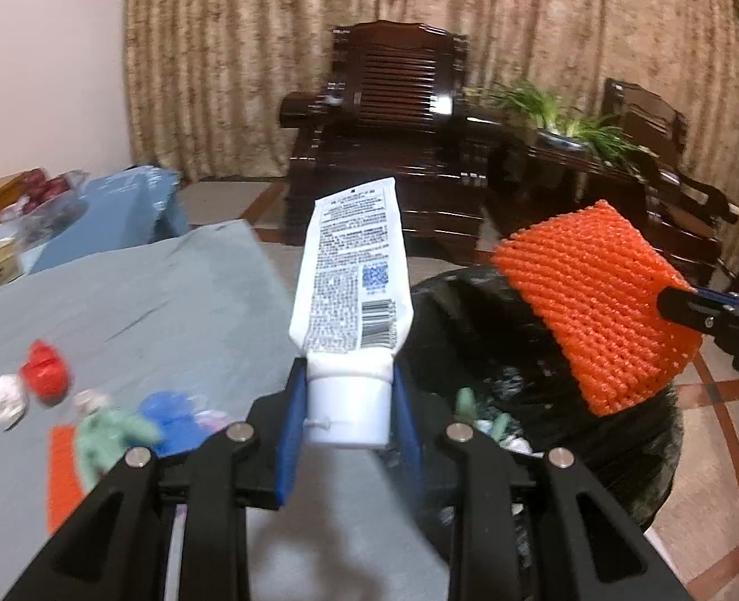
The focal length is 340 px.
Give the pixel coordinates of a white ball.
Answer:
(6, 400)

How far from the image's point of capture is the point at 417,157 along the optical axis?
1406 mm

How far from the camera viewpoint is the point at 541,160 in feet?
4.132

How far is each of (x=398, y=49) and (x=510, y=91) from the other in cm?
61.4

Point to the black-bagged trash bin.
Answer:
(633, 456)

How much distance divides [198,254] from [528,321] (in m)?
0.459

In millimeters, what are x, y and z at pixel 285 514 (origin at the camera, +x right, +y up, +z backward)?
(-57, -153, -204)

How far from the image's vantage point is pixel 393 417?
108 millimetres

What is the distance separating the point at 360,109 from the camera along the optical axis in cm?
157.4

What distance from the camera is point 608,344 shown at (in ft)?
0.487

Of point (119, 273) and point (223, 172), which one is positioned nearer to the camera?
point (119, 273)

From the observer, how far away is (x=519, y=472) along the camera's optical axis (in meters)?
0.069

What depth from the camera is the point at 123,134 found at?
1.789 m

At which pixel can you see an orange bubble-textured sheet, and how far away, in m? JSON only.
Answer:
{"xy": [597, 304], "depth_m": 0.163}

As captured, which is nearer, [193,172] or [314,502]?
[314,502]

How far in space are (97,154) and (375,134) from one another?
1847 millimetres

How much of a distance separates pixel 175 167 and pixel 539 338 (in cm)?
249.1

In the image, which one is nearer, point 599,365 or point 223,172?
point 599,365

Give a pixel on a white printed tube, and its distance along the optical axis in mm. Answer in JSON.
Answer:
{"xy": [351, 287], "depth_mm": 135}

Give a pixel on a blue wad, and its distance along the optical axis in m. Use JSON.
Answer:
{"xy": [170, 419], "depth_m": 0.206}

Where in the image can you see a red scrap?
(46, 372)

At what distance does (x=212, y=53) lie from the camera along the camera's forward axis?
1568 mm

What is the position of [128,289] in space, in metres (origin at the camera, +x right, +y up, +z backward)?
(-0.324, 0.011, -0.379)
